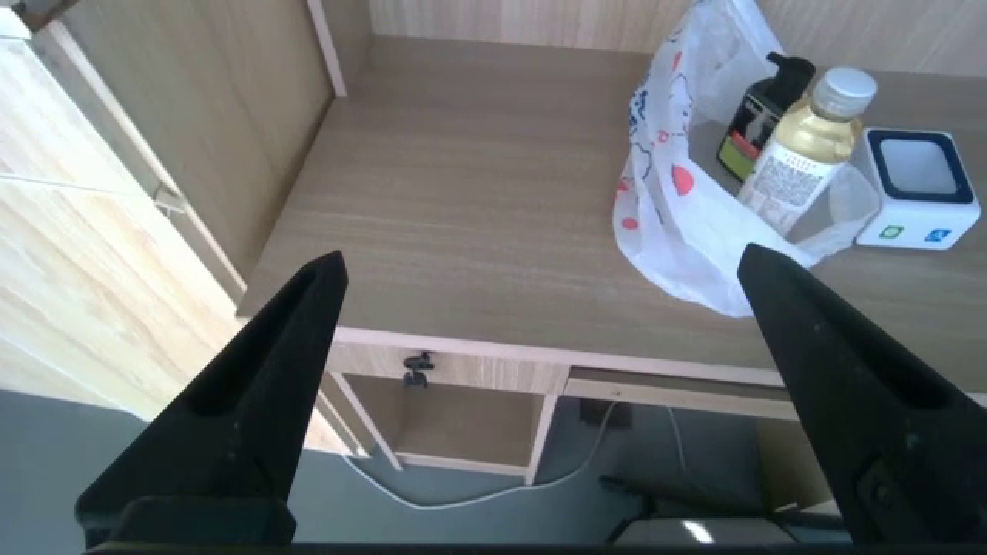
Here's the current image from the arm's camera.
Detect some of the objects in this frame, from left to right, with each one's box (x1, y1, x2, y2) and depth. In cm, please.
- white plastic bag: [614, 0, 879, 316], 45.1 cm
- clear bottle with yellowish liquid: [737, 68, 878, 236], 40.5 cm
- white square box: [851, 128, 981, 250], 48.3 cm

